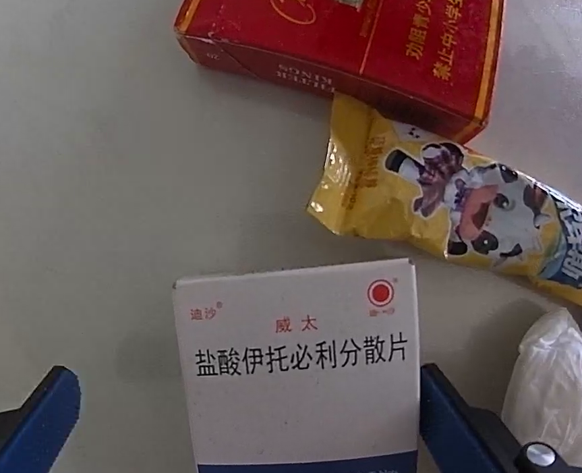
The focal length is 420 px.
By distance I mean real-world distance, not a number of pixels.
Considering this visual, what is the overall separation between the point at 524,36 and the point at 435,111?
6.5 cm

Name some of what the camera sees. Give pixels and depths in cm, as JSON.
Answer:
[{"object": "red cigarette pack", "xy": [342, 13], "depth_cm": 10.0}, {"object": "crumpled white tissue", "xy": [565, 392], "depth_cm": 8.6}, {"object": "yellow snack wrapper", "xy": [470, 222], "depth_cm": 10.1}]

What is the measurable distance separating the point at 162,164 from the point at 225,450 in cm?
8.7

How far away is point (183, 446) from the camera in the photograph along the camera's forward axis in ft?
0.394

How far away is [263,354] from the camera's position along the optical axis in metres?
0.100

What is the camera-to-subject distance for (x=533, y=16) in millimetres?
121

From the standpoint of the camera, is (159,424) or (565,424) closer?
(565,424)

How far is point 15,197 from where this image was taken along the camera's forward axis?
0.414 ft

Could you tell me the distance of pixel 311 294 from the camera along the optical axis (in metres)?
0.100

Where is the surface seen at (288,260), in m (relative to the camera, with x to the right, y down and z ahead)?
(-0.001, 0.007, 0.121)

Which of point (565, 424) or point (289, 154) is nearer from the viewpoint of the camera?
point (565, 424)

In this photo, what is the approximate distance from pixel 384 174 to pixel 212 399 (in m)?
0.072

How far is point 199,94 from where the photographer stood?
0.409 feet

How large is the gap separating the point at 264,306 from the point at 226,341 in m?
0.013

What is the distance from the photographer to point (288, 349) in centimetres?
10.0

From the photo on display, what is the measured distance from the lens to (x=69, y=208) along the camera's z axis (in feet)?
0.410

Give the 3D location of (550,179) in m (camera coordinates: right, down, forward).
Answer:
(0.088, -0.019, 0.119)
